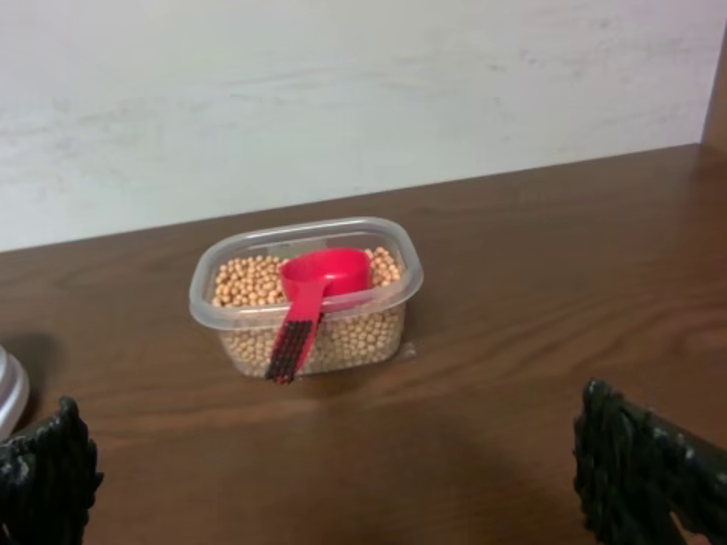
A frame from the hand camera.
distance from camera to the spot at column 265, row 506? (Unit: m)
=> About 0.267 meters from the camera.
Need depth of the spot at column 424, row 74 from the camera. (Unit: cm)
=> I'd estimate 57.1 centimeters.
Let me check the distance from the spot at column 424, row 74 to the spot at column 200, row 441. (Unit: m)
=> My estimate is 0.461 meters.
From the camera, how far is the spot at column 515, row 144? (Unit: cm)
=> About 63.7 centimeters from the camera.
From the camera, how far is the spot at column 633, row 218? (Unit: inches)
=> The spot at column 633, row 218 sits about 20.3 inches away.
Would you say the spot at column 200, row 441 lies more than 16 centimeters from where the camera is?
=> Yes.
